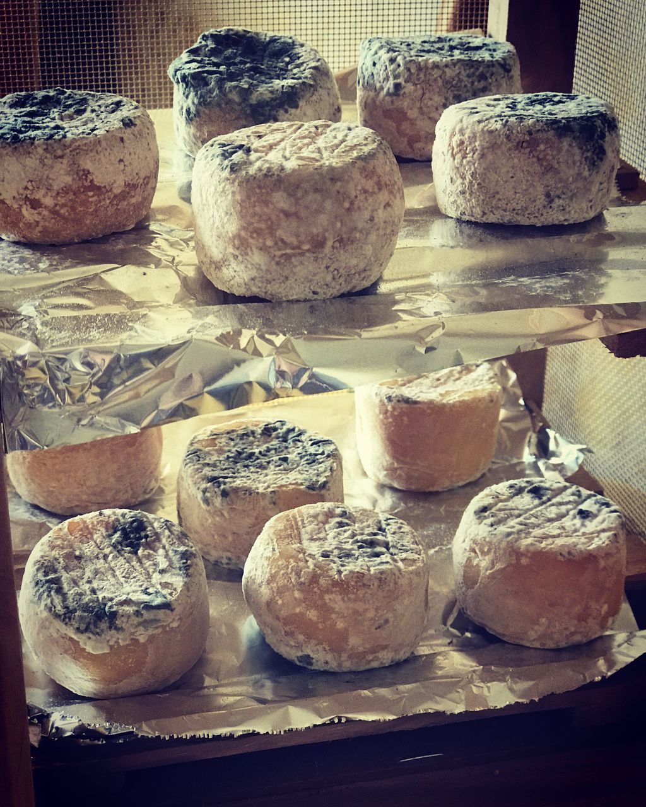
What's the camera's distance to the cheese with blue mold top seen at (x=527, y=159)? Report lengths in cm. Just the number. 67.2
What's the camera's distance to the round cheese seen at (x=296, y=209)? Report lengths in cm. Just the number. 60.9
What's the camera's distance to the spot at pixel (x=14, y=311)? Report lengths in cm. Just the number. 60.7
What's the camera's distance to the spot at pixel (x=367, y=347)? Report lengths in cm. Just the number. 59.8
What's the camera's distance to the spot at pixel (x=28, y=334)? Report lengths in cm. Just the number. 59.0
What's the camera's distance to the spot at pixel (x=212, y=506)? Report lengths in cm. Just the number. 72.7
